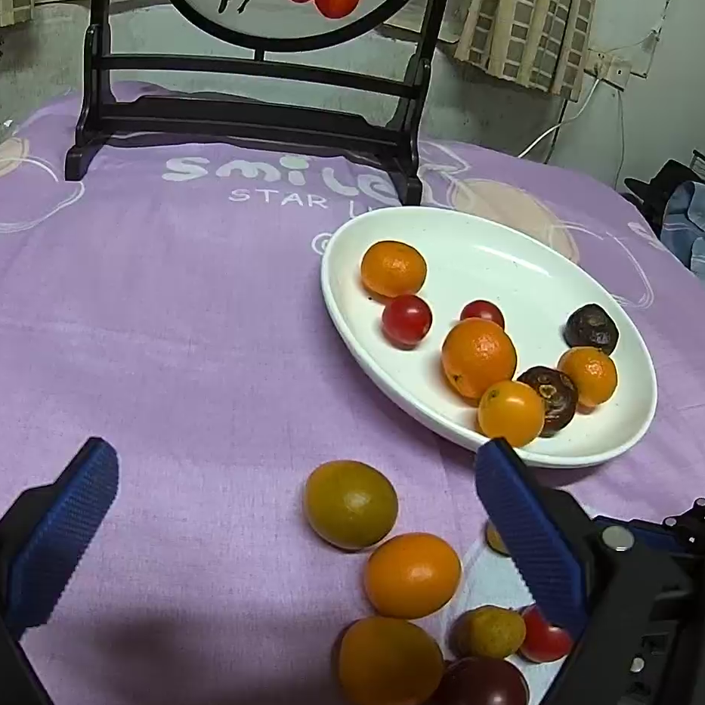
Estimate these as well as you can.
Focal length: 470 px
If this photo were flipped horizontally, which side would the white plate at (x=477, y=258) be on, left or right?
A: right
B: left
B: left
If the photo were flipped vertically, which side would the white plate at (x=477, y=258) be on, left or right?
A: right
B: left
A: right
